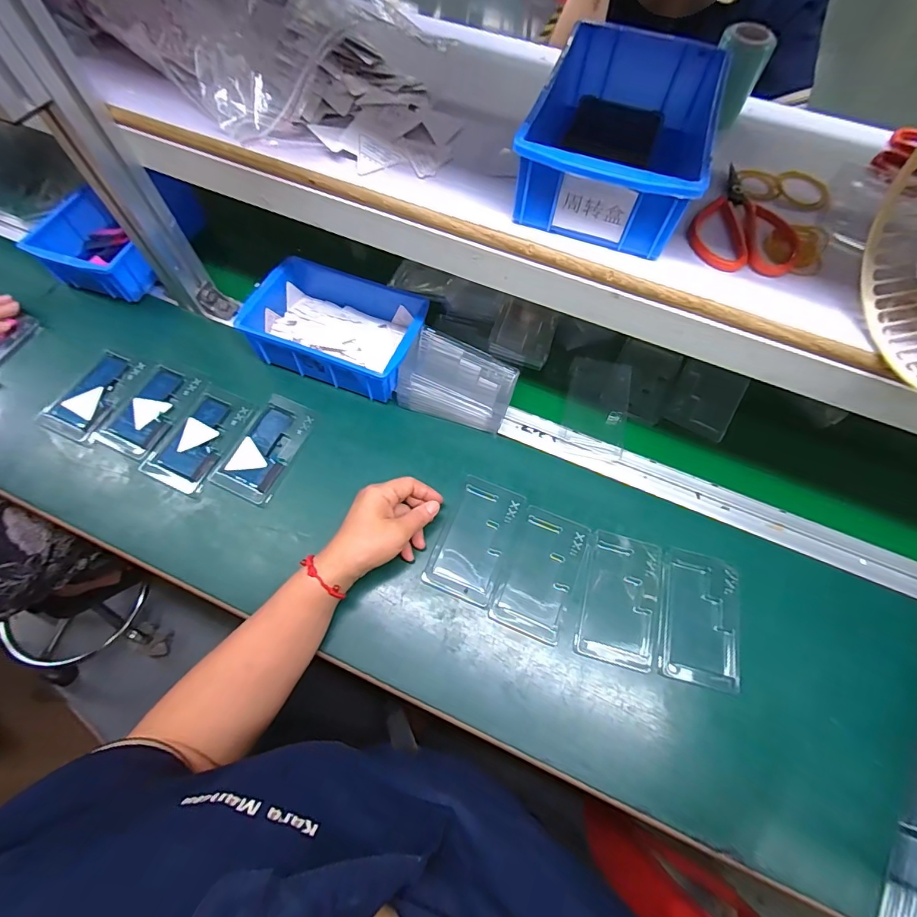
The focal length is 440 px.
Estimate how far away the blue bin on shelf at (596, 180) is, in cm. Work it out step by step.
Endpoints: (642, 30), (588, 243)
Physical span: about 18.0 cm
Span in the image = sqrt((642 - 588)^2 + (243 - 30)^2) = 220 px
Depth = focal length * physical span / span in the image = 440 * 18.0 / 220 = 36.0 cm
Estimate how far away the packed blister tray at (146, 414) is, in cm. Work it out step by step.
Endpoints: (186, 375), (115, 450)
Physical span: about 12.4 cm
Span in the image = sqrt((186 - 115)^2 + (450 - 375)^2) = 103 px
Depth = focal length * physical span / span in the image = 440 * 12.4 / 103 = 53.0 cm
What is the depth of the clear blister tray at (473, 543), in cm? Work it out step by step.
Endpoints: (500, 487), (452, 595)
Physical span: about 12.8 cm
Span in the image = sqrt((500 - 452)^2 + (595 - 487)^2) = 118 px
Depth = focal length * physical span / span in the image = 440 * 12.8 / 118 = 47.7 cm
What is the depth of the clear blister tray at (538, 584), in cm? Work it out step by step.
Endpoints: (562, 517), (520, 633)
Physical span: about 12.9 cm
Span in the image = sqrt((562 - 520)^2 + (633 - 517)^2) = 123 px
Depth = focal length * physical span / span in the image = 440 * 12.9 / 123 = 46.1 cm
